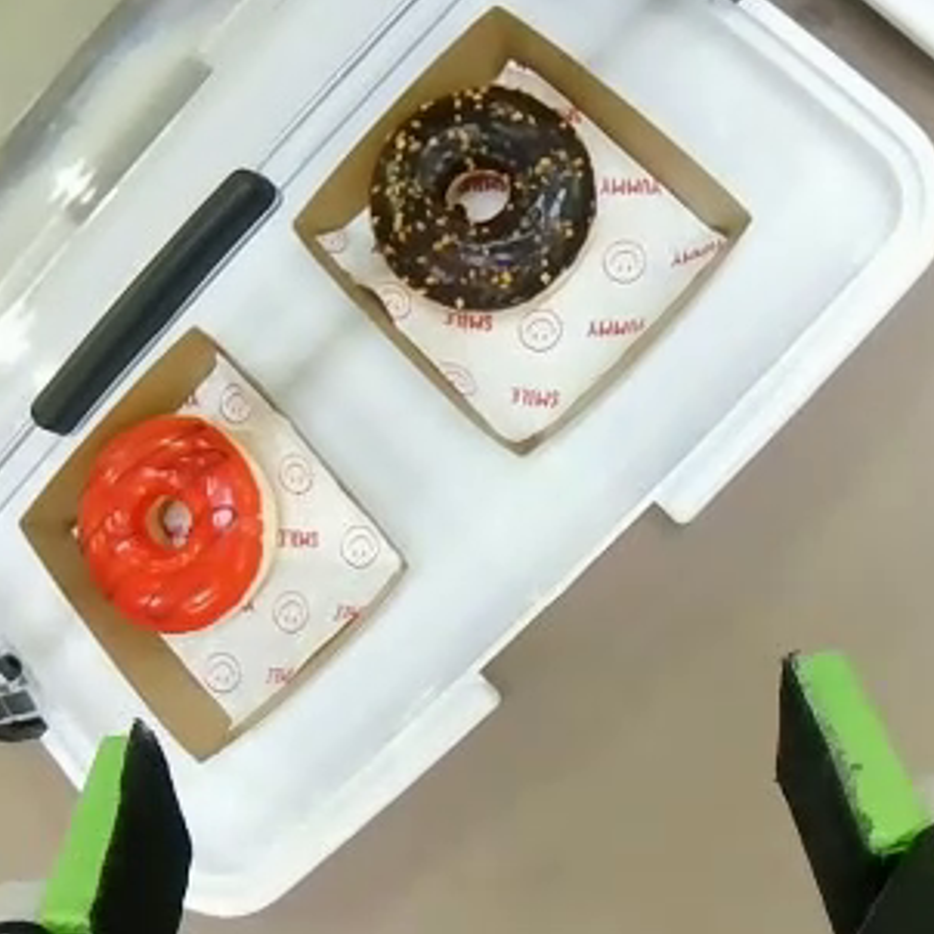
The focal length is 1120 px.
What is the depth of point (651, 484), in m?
0.432
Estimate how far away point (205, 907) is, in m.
0.459
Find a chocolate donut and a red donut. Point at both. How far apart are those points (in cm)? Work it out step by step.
Chocolate donut: at (480, 267), depth ≈ 44.3 cm
Red donut: at (177, 530), depth ≈ 47.5 cm
Offset across the image ≈ 16.7 cm
Depth offset = 47.5 - 44.3 = 3.2 cm
Distance = √(offset across the image² + depth offset²) = √(16.7² + 3.2²) = 17.0 cm
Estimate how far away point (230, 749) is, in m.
0.476
